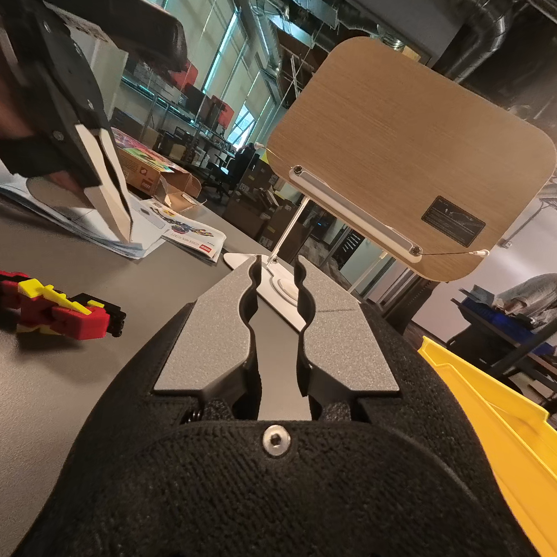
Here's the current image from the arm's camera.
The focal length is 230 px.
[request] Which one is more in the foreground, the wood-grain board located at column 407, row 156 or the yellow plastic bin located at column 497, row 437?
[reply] The yellow plastic bin
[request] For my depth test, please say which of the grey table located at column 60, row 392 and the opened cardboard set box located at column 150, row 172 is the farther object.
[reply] The opened cardboard set box
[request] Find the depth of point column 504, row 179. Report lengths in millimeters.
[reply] 305mm
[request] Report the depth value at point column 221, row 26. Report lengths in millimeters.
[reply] 4105mm
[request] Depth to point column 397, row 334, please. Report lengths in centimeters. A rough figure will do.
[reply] 8cm
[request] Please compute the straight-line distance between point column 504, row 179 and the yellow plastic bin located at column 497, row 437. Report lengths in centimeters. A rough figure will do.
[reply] 32cm
